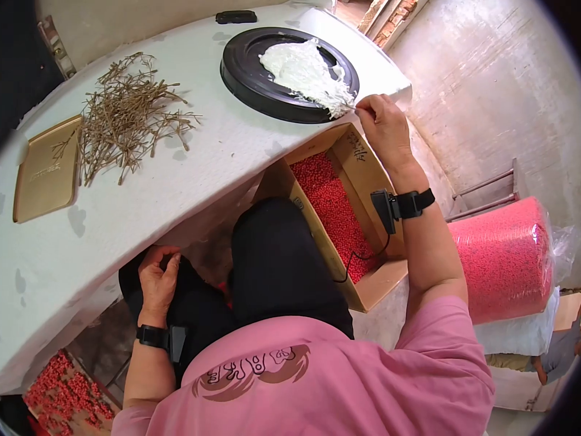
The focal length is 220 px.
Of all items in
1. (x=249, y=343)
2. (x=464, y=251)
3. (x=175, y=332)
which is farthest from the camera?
(x=464, y=251)

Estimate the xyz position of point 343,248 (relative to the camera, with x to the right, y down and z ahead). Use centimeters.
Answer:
(18.2, 10.1, 74.2)

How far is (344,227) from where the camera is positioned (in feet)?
2.493

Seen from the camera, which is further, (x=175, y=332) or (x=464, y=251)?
(x=464, y=251)

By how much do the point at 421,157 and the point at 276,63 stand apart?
163.9 cm

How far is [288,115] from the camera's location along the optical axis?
13.91 inches

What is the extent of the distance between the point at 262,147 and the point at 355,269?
1.805ft

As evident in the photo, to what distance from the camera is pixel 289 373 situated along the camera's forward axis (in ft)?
0.624

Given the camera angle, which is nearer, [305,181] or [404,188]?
[404,188]

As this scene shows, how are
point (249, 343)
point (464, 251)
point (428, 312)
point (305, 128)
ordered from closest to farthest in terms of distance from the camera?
point (428, 312), point (249, 343), point (305, 128), point (464, 251)

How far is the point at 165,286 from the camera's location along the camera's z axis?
1.052ft

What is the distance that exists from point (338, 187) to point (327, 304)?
16.94 inches

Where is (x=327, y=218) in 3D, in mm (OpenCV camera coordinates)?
(124, 0, 735)

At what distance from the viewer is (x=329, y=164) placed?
743mm

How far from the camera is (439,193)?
59.02 inches

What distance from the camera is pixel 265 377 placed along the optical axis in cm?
19.2

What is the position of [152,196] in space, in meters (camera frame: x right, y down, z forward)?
(-0.191, -0.030, 0.269)

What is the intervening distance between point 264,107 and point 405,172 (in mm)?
249

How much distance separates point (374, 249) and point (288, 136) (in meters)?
0.519

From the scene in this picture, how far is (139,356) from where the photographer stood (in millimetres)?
243

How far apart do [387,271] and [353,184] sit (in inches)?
11.16

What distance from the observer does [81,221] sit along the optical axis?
22.4cm

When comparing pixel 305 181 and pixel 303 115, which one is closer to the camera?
pixel 303 115
